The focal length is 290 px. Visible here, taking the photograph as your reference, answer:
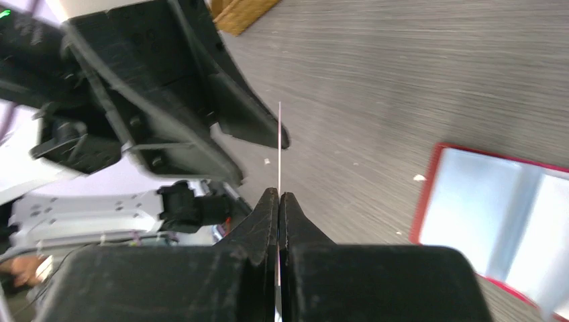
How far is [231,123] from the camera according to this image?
8.01 inches

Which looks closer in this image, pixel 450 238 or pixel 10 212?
pixel 450 238

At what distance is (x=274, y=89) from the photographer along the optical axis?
1.656 feet

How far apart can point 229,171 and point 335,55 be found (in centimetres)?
29.5

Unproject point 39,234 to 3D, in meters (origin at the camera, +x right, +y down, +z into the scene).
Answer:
(-0.346, 0.101, 0.402)

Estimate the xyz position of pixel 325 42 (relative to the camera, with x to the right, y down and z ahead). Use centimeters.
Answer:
(5.6, -16.8, 40.7)

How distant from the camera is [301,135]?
0.444 metres

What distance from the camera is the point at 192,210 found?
21.38 inches

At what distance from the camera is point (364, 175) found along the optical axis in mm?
348

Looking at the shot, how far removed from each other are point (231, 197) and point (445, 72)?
0.466 meters

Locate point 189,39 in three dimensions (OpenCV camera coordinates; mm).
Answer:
(-63, -81, 189)

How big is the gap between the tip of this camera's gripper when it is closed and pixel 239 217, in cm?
44.6

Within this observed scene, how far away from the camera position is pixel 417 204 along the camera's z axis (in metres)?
0.295

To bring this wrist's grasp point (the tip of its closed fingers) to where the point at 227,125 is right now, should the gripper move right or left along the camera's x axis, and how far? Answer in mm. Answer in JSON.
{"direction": "left", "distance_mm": 39}

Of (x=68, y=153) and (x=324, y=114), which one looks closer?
(x=68, y=153)

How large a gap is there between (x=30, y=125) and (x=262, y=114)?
0.270 m

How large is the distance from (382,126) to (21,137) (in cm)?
37.8

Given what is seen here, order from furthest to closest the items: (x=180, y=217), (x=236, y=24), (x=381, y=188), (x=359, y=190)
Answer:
1. (x=236, y=24)
2. (x=180, y=217)
3. (x=359, y=190)
4. (x=381, y=188)

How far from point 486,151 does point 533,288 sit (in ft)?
0.355

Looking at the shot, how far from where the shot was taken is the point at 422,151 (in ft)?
0.958

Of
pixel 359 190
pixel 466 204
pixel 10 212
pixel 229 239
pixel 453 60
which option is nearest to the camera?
pixel 229 239

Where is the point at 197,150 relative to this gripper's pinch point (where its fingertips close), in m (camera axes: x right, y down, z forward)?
(-0.047, -0.023, 0.016)

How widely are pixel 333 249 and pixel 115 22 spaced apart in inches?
7.37

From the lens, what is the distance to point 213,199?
59.8 cm

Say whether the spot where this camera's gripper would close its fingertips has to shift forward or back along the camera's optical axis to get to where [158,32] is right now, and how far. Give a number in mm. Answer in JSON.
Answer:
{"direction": "forward", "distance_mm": 34}

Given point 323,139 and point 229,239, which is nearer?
point 229,239

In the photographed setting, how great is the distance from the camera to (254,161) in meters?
0.551
